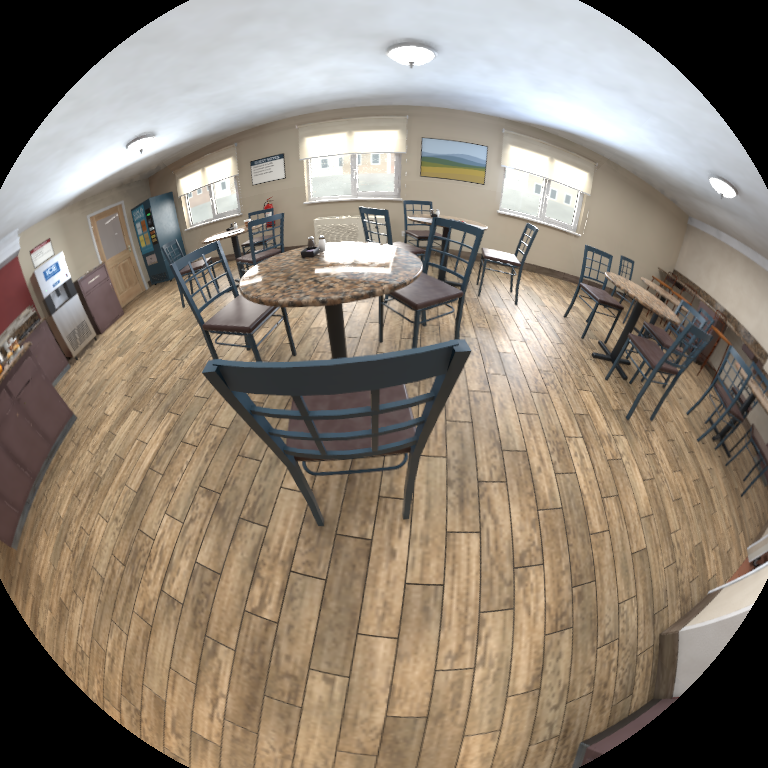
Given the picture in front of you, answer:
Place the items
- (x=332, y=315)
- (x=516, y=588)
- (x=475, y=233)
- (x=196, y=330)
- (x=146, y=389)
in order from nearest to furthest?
(x=516, y=588) < (x=332, y=315) < (x=475, y=233) < (x=146, y=389) < (x=196, y=330)

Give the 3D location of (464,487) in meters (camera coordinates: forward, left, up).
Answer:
(1.093, -0.371, -0.477)

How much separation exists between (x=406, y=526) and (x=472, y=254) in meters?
1.480

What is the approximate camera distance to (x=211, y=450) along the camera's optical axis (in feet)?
3.894

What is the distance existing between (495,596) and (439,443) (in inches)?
31.14

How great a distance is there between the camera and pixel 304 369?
1.106 feet

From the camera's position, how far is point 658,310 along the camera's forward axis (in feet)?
3.600

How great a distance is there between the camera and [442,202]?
303.3 cm

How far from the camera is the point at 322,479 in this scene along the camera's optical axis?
1.121m

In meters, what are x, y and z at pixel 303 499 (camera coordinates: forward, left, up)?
(1.043, 0.359, -0.516)

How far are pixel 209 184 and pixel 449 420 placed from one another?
205.10 inches

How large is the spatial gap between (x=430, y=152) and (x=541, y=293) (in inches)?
96.91

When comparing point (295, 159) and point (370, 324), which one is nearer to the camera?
point (370, 324)

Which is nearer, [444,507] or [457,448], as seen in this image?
[444,507]

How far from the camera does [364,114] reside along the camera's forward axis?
7.124 ft

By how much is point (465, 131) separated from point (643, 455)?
4.125 m

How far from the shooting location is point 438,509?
3.349 ft

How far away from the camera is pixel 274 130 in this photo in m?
2.303

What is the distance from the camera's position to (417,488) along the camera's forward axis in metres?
1.097

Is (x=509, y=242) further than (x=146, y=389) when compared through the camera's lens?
Yes

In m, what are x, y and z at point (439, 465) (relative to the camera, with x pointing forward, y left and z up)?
(1.181, -0.265, -0.390)

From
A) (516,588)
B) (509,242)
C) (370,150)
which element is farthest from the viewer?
(509,242)

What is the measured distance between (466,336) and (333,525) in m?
1.654
